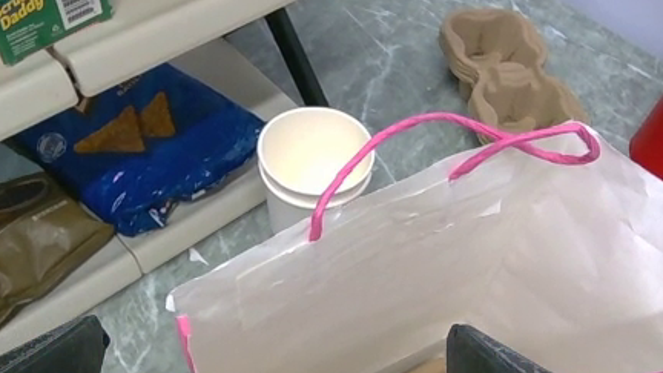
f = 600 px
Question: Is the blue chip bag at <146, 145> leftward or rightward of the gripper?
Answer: left

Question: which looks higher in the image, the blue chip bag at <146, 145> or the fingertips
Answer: the blue chip bag at <146, 145>

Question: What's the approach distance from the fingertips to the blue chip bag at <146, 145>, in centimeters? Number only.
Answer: 34

